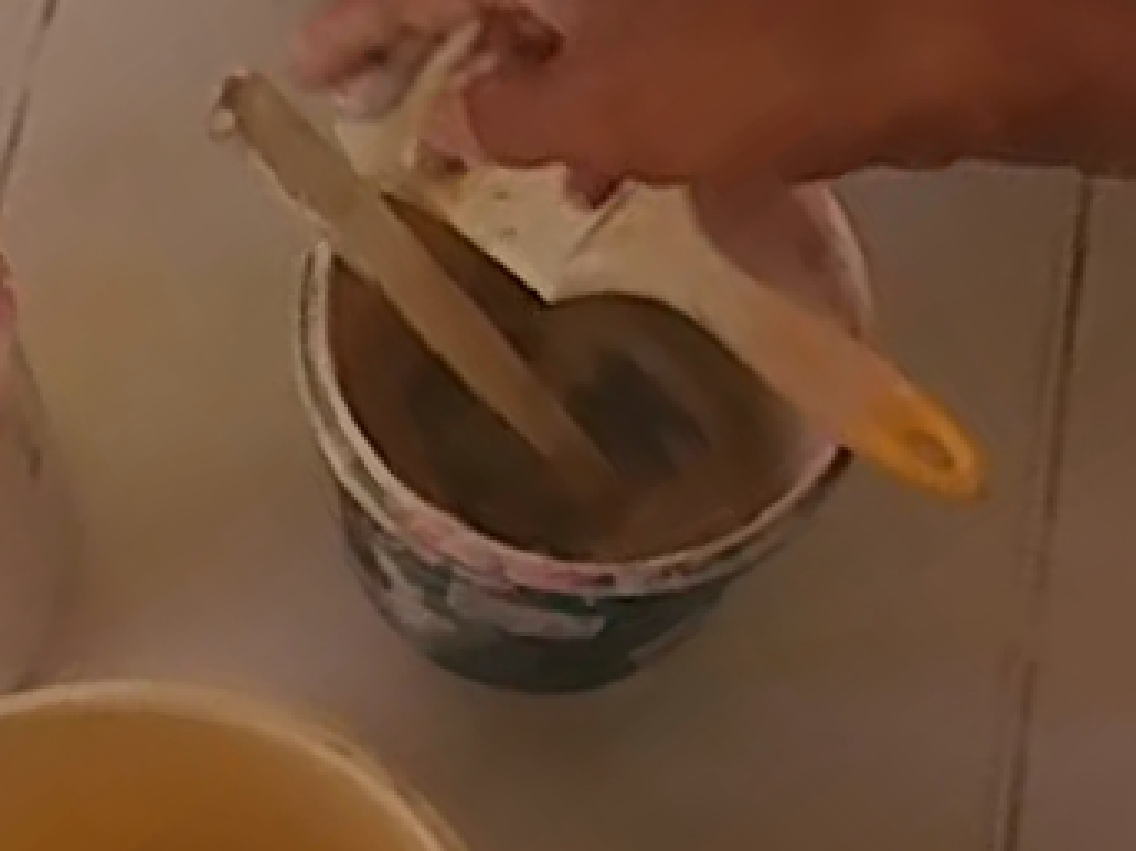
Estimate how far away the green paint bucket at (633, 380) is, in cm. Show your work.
Edges: (304, 260), (707, 616)
Real span ≈ 17.6 cm
Span in pixels = √((707 − 304)² + (616 − 260)²) = 538 px
Focal length ≈ 2050 px
Distance = focal length × real span / span in pixels = 2050 × 17.6 / 538 = 67.1 cm
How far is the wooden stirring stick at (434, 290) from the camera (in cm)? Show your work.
Edges: (228, 78), (603, 496)
Real span ≈ 17.0 cm
Span in pixels = √((603 − 228)² + (496 − 78)²) = 562 px
Distance = focal length × real span / span in pixels = 2050 × 17.0 / 562 = 62.0 cm
